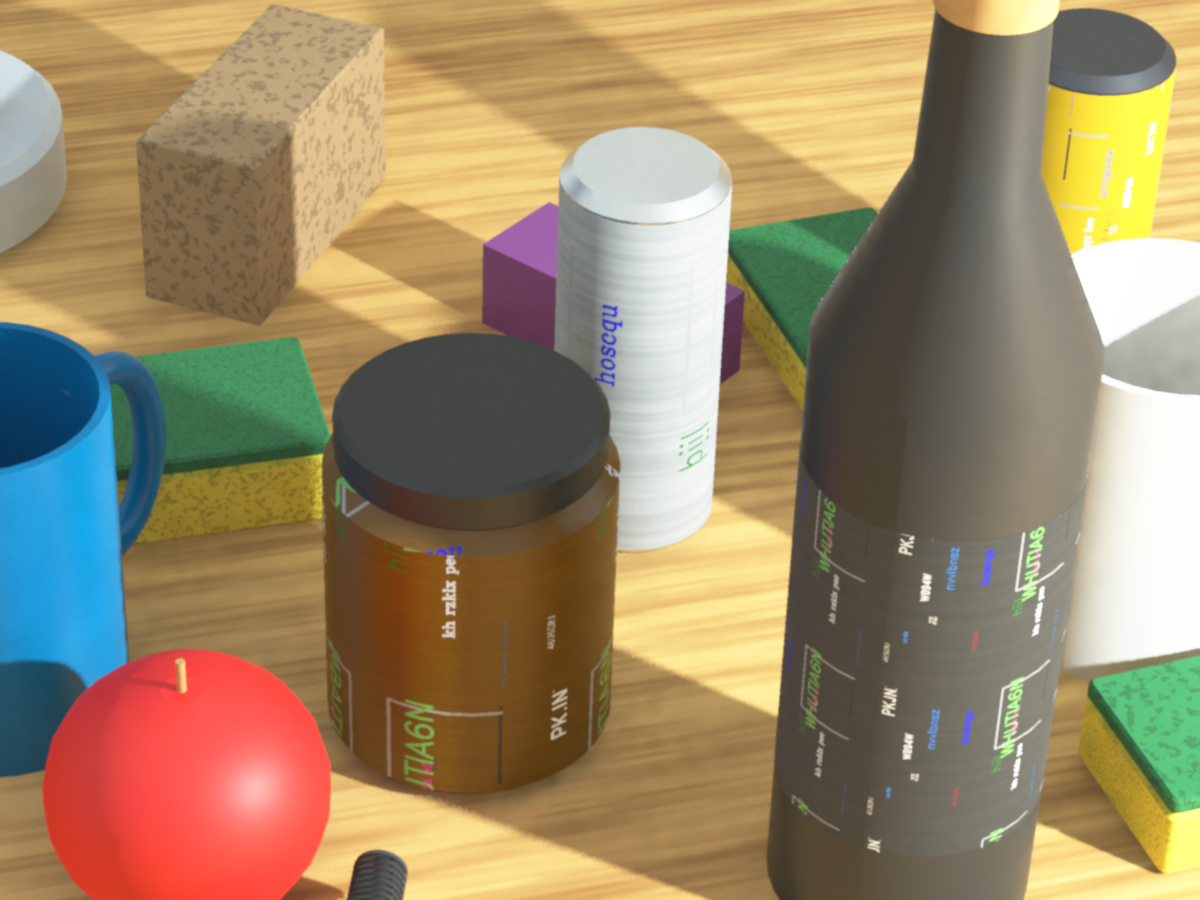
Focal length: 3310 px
the mug at column 65, row 527 / the jar at column 470, row 562 distance (centimetres) = 11.8
deeper object, the surface at column 703, row 481 vs the jar at column 470, row 562 = surface at column 703, row 481
the mug at column 65, row 527 depth value (centimetres) = 94.0
the can at column 648, row 315 distance from lens (centimetres) = 101.5
